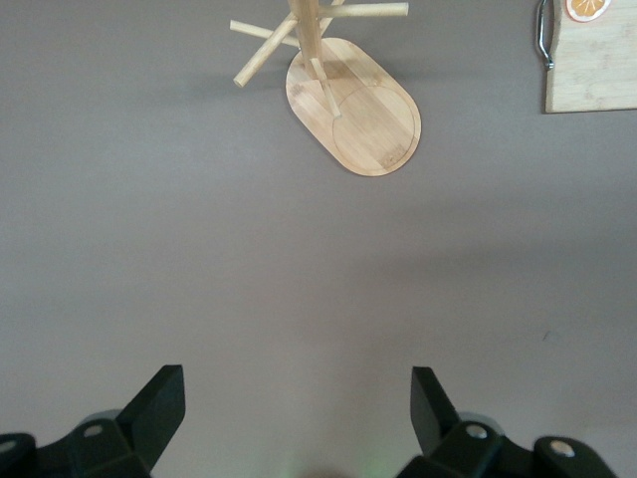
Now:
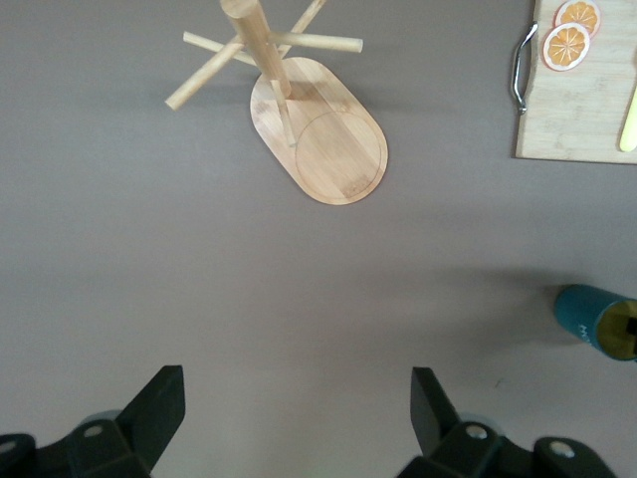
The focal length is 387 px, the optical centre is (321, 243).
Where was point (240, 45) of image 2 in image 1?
[294, 22]
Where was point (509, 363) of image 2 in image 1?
[554, 316]
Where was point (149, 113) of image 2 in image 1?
[192, 106]
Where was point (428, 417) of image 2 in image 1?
on the gripper
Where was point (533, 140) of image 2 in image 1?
[563, 94]
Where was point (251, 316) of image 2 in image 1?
[302, 290]
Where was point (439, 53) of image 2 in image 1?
[462, 19]
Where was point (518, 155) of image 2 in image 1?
[548, 111]
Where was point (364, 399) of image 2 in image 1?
[416, 362]
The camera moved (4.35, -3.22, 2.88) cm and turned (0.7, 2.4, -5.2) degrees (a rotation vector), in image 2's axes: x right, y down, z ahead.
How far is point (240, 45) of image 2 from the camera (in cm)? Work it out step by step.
In image 1: (294, 22)
Lens distortion: small
With the camera's turn undone = (294, 22) rotated by (-0.7, -2.4, 5.2) degrees = (298, 25)
Parallax in x = 298 - 240 = 58 px
Pixels from centre = 298 - 321 = -23 px
Depth = (focal length · move right - pixels from centre · move ahead) / parallax = (387 · 4.35 - (-23) · 2.88) / 58 = (1683.45 - (-66.24)) / 58 = 1749.69 / 58 = 30.2 cm
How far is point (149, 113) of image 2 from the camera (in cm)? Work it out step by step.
In image 1: (192, 106)
Lens distortion: small
With the camera's turn undone = (192, 106) rotated by (-0.7, -2.4, 5.2) degrees = (187, 97)
Parallax in x = 187 - 149 = 38 px
Pixels from centre = 187 - 321 = -134 px
Depth = (focal length · move right - pixels from centre · move ahead) / parallax = (387 · 4.35 - (-134) · 2.88) / 38 = (1683.45 - (-385.92)) / 38 = 2069.37 / 38 = 54.5 cm
